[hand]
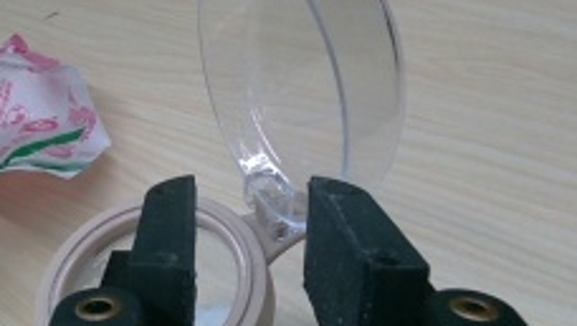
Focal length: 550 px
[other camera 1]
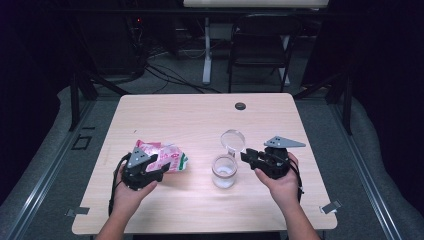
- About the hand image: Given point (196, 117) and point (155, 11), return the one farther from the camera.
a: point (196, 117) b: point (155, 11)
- b: point (155, 11)
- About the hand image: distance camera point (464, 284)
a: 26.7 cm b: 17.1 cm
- a: 26.7 cm
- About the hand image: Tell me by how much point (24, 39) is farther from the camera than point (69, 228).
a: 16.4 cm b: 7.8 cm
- a: 16.4 cm
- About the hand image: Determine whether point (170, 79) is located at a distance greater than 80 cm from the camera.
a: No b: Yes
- a: No
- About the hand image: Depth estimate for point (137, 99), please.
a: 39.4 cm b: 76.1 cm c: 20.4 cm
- a: 39.4 cm
